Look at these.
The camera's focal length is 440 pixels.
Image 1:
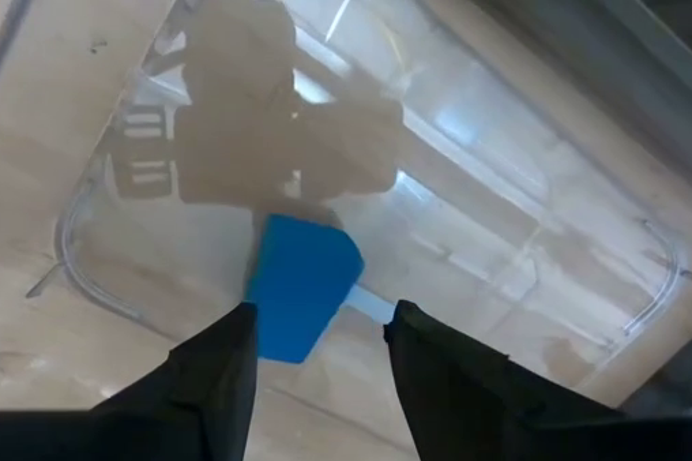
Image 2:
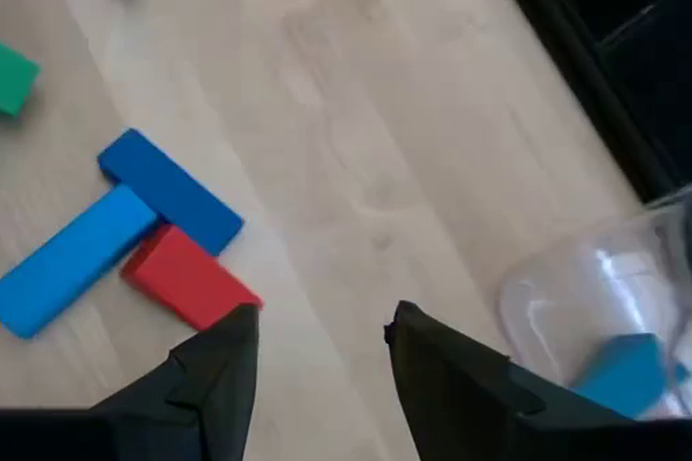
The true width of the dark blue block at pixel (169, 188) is 1 in.
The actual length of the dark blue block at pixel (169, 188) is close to 3 in.
